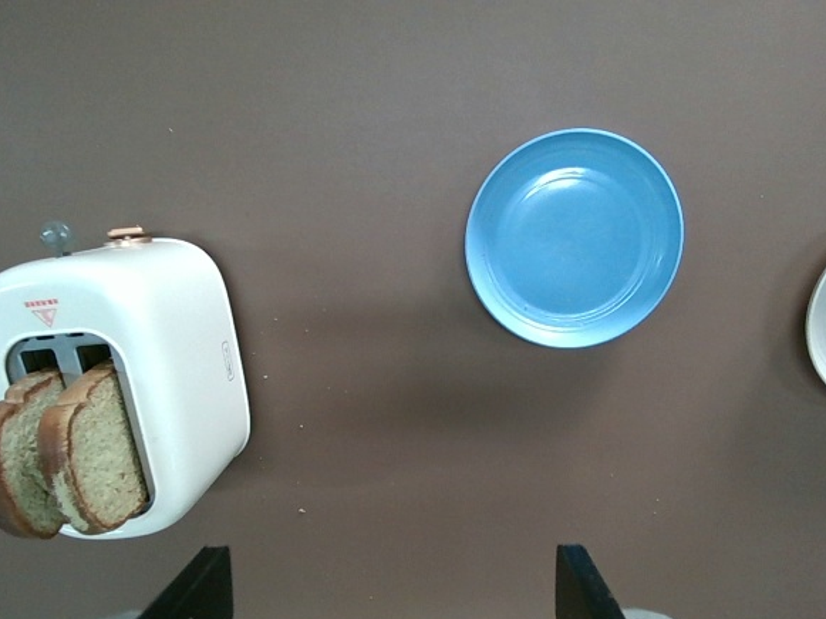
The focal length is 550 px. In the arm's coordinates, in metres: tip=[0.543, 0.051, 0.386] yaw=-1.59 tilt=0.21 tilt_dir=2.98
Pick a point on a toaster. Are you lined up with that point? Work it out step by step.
Toaster: pixel (140, 302)
Where the gripper would land: (432, 292)
Gap right in the image ≈ -0.208 m
Gap up in the image ≈ 0.027 m
Image right, in the arm's axes = (cos(yaw), sin(yaw)) = (cos(-1.59), sin(-1.59)) = (-0.019, -1.000)
Image up, in the arm's axes = (-sin(yaw), cos(yaw)) = (1.000, -0.019)
Move = gap right · image right + gap up · image up = -0.208 · (-0.019, -1.000) + 0.027 · (1.000, -0.019) = (0.031, 0.207) m
New position = tip + move = (0.543, 0.051) + (0.031, 0.207) = (0.574, 0.258) m
Distance to move = √(0.031² + 0.207²) = 0.209 m
Lined up (within 0.02 m)? 0.209 ≥ 0.02, so no
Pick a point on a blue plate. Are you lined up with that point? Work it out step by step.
Blue plate: pixel (573, 238)
Where the gripper would land: (432, 292)
Gap right in the image ≈ 0.134 m
Gap up in the image ≈ 0.051 m
Image right, in the arm's axes = (cos(yaw), sin(yaw)) = (cos(-1.59), sin(-1.59)) = (-0.019, -1.000)
Image up, in the arm's axes = (-sin(yaw), cos(yaw)) = (1.000, -0.019)
Move = gap right · image right + gap up · image up = 0.134 · (-0.019, -1.000) + 0.051 · (1.000, -0.019) = (0.048, -0.135) m
New position = tip + move = (0.543, 0.051) + (0.048, -0.135) = (0.591, -0.084) m
Distance to move = √(0.048² + (-0.135)²) = 0.143 m
Lined up (within 0.02 m)? 0.143 ≥ 0.02, so no
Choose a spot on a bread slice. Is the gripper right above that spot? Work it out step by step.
Bread slice: pixel (20, 504)
Where the gripper would land: (432, 292)
Gap right in the image ≈ -0.271 m
Gap up in the image ≈ -0.093 m
Image right, in the arm's axes = (cos(yaw), sin(yaw)) = (cos(-1.59), sin(-1.59)) = (-0.019, -1.000)
Image up, in the arm's axes = (-sin(yaw), cos(yaw)) = (1.000, -0.019)
Move = gap right · image right + gap up · image up = -0.271 · (-0.019, -1.000) + (-0.093) · (1.000, -0.019) = (-0.088, 0.273) m
New position = tip + move = (0.543, 0.051) + (-0.088, 0.273) = (0.455, 0.324) m
Distance to move = √((-0.088)² + 0.273²) = 0.287 m
Lined up (within 0.02 m)? 0.287 ≥ 0.02, so no
